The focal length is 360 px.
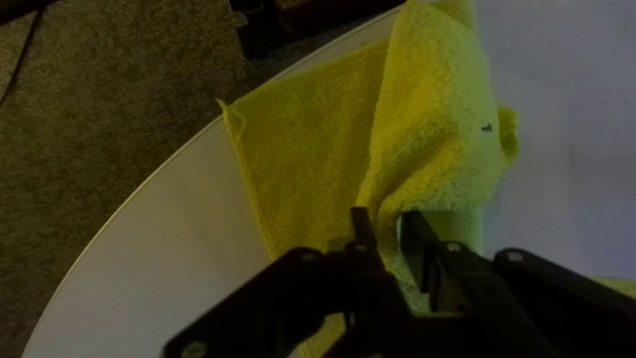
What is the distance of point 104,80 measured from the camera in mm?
1047

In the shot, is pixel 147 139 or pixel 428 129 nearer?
pixel 428 129

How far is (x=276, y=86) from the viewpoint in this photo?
0.754 feet

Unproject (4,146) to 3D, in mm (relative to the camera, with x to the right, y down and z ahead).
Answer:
(-985, -108, 1140)

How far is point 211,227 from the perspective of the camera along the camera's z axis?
26.3 centimetres

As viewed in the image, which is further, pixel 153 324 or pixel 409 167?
pixel 153 324

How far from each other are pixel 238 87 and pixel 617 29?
0.903 metres

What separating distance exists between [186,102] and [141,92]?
136 millimetres

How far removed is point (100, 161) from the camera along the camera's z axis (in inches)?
43.83

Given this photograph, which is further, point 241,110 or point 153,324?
point 153,324

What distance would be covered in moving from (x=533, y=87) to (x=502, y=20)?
4.2cm

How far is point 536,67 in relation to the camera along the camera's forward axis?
20.7 cm

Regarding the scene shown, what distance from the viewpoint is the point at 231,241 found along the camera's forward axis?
10.32 inches

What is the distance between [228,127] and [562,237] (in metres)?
0.222

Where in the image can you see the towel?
(367, 134)

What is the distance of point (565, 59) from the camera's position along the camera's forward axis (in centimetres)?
20.4

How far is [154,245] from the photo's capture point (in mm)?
274

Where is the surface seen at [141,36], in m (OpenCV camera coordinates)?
(-0.487, -0.397, 0.999)
